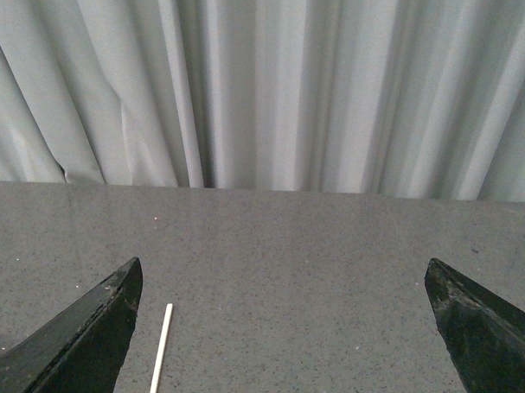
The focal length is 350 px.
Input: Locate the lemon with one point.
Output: No lemon visible.
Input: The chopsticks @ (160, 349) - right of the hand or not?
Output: No.
